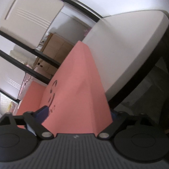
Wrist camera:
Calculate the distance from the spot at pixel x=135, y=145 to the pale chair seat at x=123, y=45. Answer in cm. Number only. 16.7
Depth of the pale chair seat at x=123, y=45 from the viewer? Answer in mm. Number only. 163
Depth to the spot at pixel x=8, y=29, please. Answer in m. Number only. 0.349
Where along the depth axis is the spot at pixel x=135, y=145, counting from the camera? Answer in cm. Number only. 4.4
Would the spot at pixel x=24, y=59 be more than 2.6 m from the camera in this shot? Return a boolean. False
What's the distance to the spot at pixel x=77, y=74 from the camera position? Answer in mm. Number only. 188
